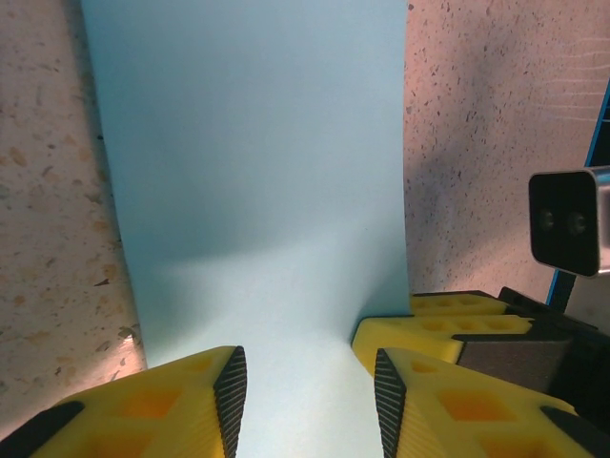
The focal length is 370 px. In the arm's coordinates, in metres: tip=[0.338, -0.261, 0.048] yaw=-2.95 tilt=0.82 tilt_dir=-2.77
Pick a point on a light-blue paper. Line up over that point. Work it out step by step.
Light-blue paper: at (253, 114)
Going straight down, the gripper lands at: (227, 311)
Error right in the image ~ 0.015 m
Error up in the image ~ 0.059 m
Image right, in the arm's axes = (cos(yaw), sin(yaw)) = (cos(-2.95), sin(-2.95)) = (-0.982, -0.190)
Image up, in the arm's axes = (-sin(yaw), cos(yaw)) = (0.190, -0.982)
Move = error right * image right + error up * image up = 0.015 * (-0.982, -0.190) + 0.059 * (0.190, -0.982) = (-0.004, -0.061) m
New position = tip + move = (0.338, -0.261) + (-0.004, -0.061) = (0.334, -0.322) m
Length of the move = sqrt((-0.004)**2 + (-0.061)**2) = 0.061 m
Lined up before the move (within 0.02 m)? 0.061 >= 0.02, so no
